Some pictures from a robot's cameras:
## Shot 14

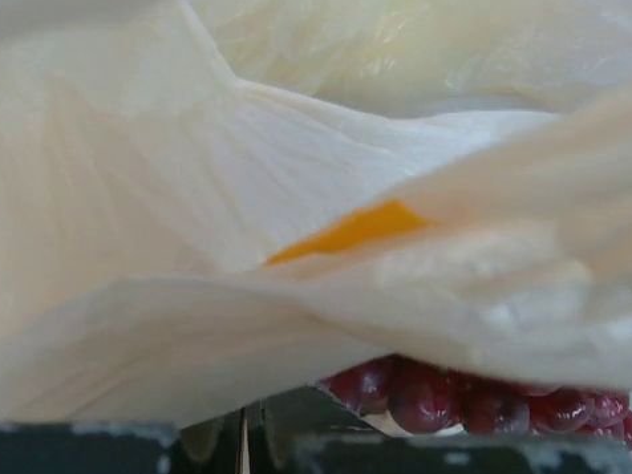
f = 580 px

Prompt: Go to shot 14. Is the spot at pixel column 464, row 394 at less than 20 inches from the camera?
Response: yes

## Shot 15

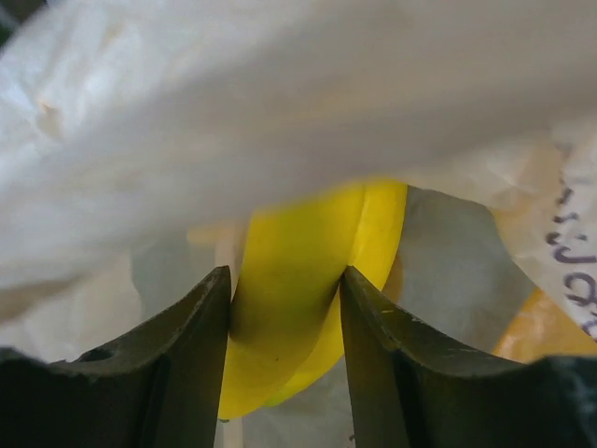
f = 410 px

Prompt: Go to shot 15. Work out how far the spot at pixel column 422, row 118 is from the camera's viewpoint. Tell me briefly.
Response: Approximately 6 inches.

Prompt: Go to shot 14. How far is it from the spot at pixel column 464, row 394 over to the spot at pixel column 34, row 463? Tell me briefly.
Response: Roughly 7 inches in a straight line.

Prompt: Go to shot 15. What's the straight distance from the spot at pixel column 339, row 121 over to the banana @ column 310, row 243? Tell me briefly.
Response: It's about 2 inches.

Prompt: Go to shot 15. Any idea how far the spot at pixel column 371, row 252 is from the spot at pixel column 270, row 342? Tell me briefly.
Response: Somewhere around 2 inches.

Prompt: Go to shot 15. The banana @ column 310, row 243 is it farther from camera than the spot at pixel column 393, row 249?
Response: no

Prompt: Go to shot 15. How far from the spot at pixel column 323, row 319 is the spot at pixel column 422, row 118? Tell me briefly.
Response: It's about 3 inches.

